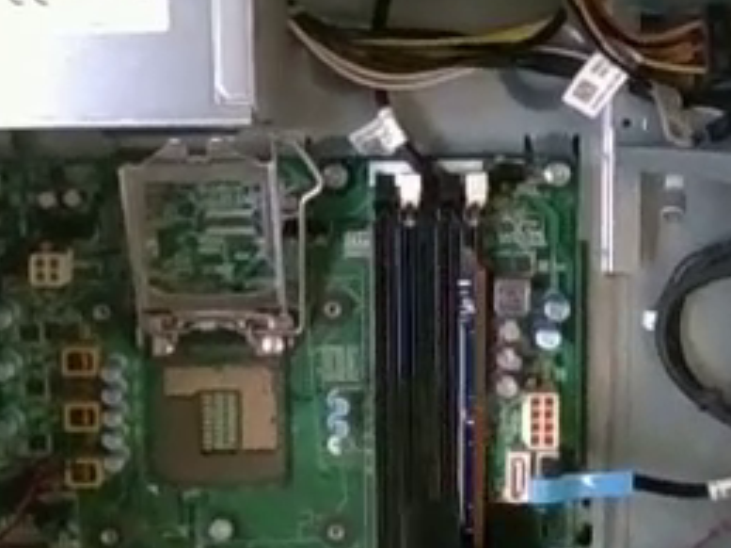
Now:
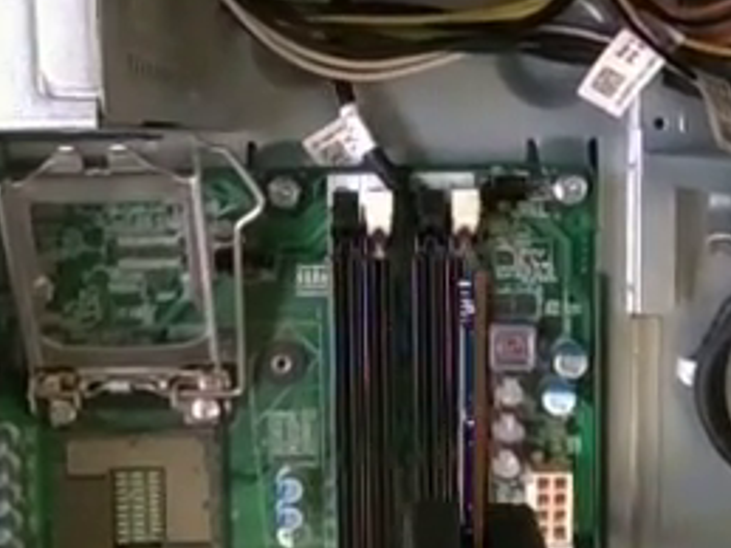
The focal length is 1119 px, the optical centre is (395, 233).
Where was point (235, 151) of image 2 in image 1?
[299, 143]
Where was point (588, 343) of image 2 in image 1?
[571, 294]
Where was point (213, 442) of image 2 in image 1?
[278, 370]
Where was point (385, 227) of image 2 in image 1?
[414, 202]
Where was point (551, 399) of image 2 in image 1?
[542, 337]
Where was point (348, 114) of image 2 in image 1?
[385, 115]
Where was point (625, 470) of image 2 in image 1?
[600, 396]
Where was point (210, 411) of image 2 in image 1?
[276, 345]
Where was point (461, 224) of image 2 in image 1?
[473, 200]
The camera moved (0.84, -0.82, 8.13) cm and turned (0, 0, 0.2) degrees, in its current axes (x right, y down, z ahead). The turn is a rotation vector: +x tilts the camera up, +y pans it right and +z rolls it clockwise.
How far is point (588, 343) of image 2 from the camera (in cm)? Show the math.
Match in image 1: (571, 294)
Lens distortion: small
Without the rotation = (571, 294) rotated by (0, 0, -0.2) degrees = (571, 293)
Disparity in y = 293 - 343 = -50 px
Pixels from centre = 293 - 233 = 60 px
Depth = (focal length * move down - pixels from centre * move ahead) / disparity = (1119 * (-0.82) - 60 * 8.13) / (-50) = (-917.58 - 487.8) / (-50) = -1405.38 / (-50) = 28.1 cm
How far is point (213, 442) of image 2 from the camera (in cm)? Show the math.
Match in image 1: (278, 370)
Lens distortion: small
Without the rotation = (278, 370) rotated by (0, 0, -0.2) degrees = (278, 370)
Disparity in y = 370 - 442 = -72 px
Pixels from centre = 370 - 233 = 137 px
Depth = (focal length * move down - pixels from centre * move ahead) / disparity = (1119 * (-0.82) - 137 * 8.13) / (-72) = (-917.58 - 1113.81) / (-72) = -2031.39 / (-72) = 28.2 cm
